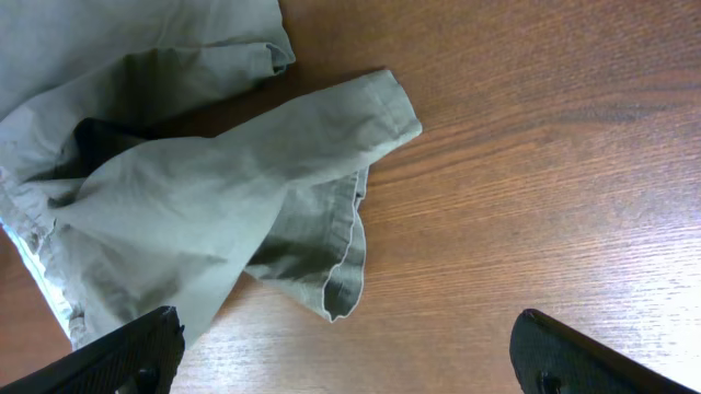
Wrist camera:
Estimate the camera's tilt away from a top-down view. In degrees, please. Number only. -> 24
